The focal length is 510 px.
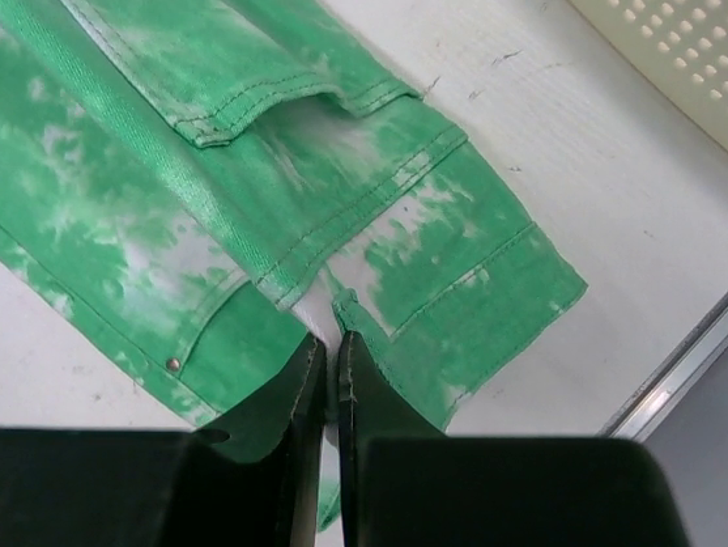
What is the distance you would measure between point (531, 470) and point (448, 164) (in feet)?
0.798

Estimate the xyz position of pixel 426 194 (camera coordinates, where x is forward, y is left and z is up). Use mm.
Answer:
(257, -31, 39)

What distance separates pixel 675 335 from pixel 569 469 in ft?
0.909

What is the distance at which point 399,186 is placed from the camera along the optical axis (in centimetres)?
25.5

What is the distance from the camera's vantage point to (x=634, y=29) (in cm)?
23.5

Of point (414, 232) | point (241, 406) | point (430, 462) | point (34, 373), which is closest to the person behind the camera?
point (430, 462)

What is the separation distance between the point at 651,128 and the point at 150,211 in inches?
10.66

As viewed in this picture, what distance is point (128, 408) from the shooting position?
0.986 ft

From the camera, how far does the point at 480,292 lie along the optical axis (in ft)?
0.824

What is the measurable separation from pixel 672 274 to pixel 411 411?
0.769ft

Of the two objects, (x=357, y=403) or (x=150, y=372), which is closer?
(x=357, y=403)

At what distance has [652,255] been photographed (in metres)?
0.266

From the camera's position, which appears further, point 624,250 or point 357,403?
point 624,250

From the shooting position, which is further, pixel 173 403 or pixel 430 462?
pixel 173 403

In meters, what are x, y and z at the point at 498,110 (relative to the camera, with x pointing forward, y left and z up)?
(0.274, -0.071, 0.086)

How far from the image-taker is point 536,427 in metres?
0.274

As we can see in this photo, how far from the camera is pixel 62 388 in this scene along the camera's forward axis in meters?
0.306

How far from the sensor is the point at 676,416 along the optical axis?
0.870 feet

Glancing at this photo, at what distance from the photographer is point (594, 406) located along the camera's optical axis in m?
0.271

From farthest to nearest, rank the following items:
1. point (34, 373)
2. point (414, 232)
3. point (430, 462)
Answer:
point (34, 373)
point (414, 232)
point (430, 462)

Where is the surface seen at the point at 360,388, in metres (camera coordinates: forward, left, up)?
(0.098, 0.001, -0.022)

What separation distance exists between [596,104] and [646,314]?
0.113 meters

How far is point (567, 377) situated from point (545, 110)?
142mm
